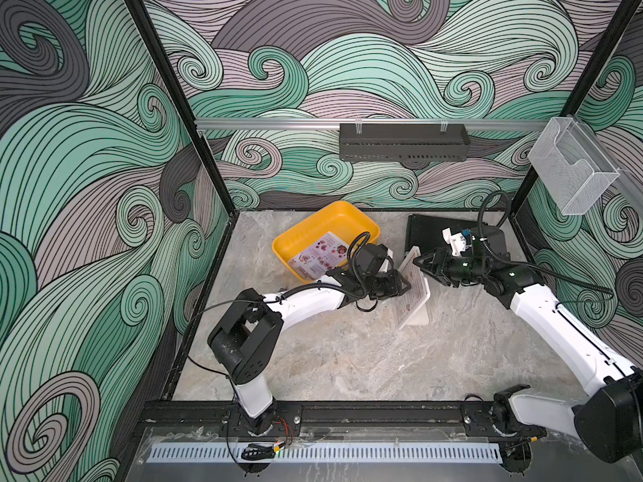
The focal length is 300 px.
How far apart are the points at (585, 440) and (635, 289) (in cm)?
48.3
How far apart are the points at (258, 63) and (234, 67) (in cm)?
6.9
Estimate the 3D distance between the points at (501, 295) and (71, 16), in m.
1.001
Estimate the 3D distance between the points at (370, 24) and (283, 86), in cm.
30.2
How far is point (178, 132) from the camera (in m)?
0.932
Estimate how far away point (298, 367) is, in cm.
83.5
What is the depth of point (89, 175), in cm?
62.0
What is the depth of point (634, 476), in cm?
68.1
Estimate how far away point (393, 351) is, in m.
0.864
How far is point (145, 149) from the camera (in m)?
0.782
